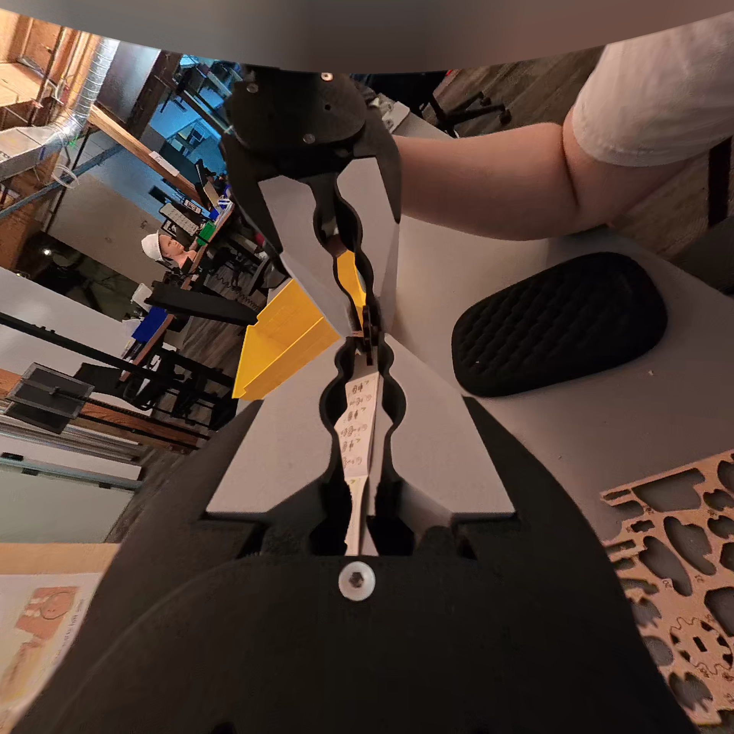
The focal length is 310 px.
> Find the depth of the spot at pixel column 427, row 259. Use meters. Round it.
The camera is 0.52 m from the spot at pixel column 427, row 259.
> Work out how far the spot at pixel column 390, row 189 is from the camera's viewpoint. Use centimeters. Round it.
Its depth is about 16 cm.
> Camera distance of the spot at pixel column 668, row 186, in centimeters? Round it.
Around 103 cm.
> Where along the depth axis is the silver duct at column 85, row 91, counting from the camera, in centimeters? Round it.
413 cm, roughly.
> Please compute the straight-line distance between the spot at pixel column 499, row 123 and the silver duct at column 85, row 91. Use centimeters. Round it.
557 cm
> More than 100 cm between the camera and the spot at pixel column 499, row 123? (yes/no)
Yes
